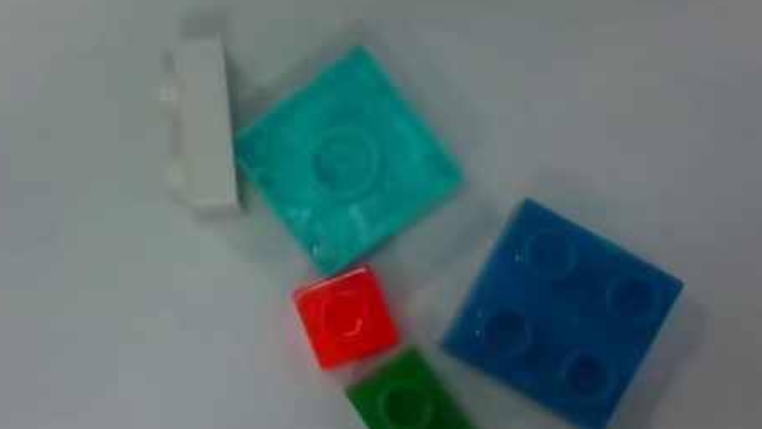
Question: Which should a helper touch first if told to work through the objects from right to left in this photo, the blue block located at [563, 311] or the red block located at [341, 309]?
Answer: the blue block

Question: Which way, left or right in the camera's view, would the white block located at [195, 99] move if kicked on the side turned away from the blue block located at [563, 311]?
Answer: right

Question: If this photo were flipped upside down, would the red block located at [341, 309] appear below the white block located at [195, 99]?
Answer: no

Question: If the red block located at [341, 309] should be pushed away from the white block located at [195, 99], do the fingers go on its left or right side in the camera image?
Answer: left

Question: With y measured upward from the image's bottom edge, is the y of the white block located at [195, 99] less than the y of the blue block located at [563, 311]?
Answer: no

